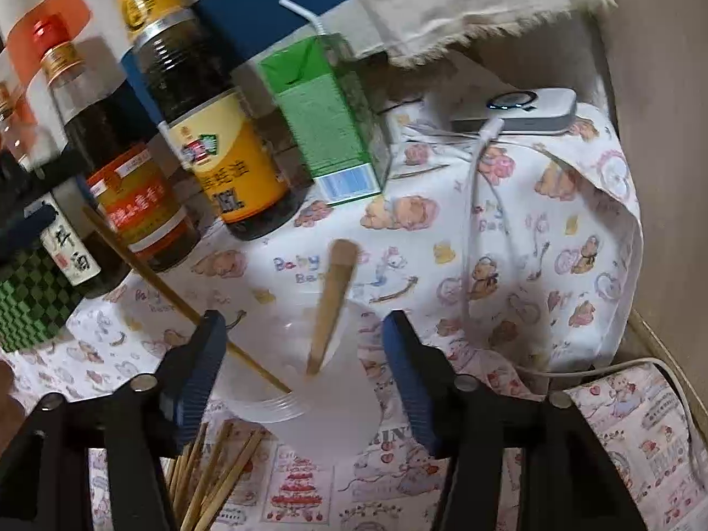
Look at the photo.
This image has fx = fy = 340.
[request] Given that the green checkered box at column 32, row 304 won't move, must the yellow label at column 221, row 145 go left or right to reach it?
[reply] left
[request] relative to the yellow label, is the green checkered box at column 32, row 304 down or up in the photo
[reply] down
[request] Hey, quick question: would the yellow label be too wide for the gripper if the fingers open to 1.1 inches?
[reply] Yes.
